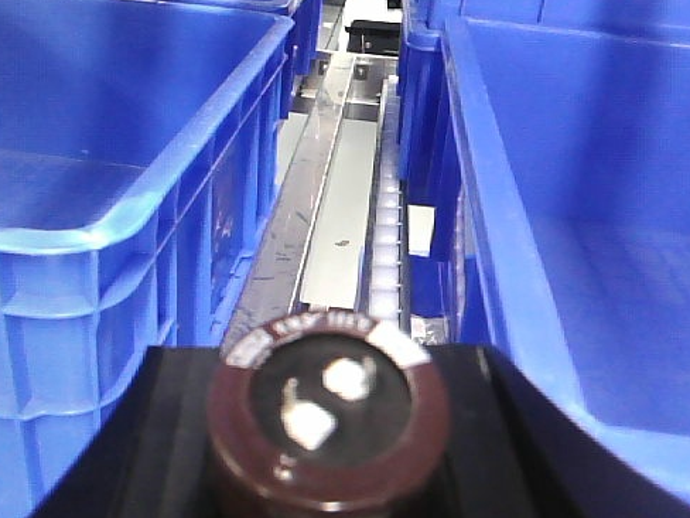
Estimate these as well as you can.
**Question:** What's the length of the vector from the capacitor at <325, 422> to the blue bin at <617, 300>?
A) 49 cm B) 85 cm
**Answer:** A

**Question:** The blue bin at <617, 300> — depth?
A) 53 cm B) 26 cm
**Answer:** A

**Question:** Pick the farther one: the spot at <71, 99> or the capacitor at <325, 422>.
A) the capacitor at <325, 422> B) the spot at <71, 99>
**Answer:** B

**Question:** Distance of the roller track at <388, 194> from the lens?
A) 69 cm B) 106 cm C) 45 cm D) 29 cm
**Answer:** A

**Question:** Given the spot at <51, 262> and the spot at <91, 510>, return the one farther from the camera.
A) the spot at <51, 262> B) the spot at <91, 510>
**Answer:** A

